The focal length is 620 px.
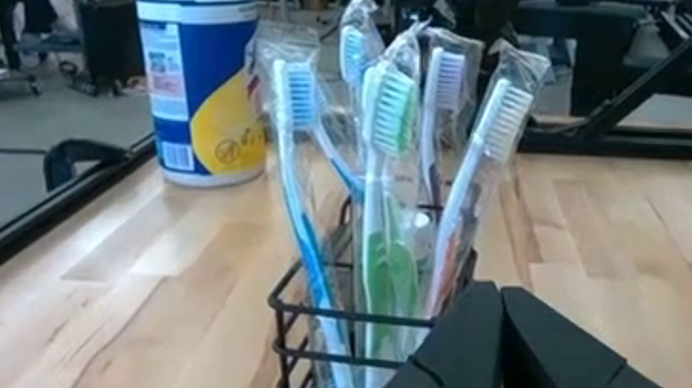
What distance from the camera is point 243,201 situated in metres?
0.603

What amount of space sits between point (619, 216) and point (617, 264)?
0.323ft

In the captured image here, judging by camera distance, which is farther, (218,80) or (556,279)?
(218,80)

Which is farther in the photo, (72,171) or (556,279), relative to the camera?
(72,171)

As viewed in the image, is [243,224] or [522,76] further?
[243,224]

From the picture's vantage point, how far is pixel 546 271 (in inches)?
18.30

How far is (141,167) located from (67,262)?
200 mm

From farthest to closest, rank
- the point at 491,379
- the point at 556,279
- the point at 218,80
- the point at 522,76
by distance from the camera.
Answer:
1. the point at 218,80
2. the point at 556,279
3. the point at 522,76
4. the point at 491,379

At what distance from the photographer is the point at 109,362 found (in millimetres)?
387

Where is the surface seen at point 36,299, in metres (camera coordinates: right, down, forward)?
(-0.207, 0.073, 0.453)

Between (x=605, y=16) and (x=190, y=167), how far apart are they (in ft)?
2.549

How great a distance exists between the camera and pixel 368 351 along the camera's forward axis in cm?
27.7

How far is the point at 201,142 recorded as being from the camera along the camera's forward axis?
62.2 centimetres

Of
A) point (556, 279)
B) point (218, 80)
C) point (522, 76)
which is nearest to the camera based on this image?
point (522, 76)

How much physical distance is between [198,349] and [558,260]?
27.9 centimetres

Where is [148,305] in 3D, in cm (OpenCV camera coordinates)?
(-13.1, 7.6, 44.2)

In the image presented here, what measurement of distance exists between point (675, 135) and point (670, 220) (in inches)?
9.46

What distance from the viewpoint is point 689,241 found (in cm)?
50.4

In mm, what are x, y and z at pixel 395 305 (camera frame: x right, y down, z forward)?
(22, 49, 270)

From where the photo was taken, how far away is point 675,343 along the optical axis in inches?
14.72

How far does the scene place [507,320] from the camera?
0.089 m

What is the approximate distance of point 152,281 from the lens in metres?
0.471

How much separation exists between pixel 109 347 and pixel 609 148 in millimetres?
576
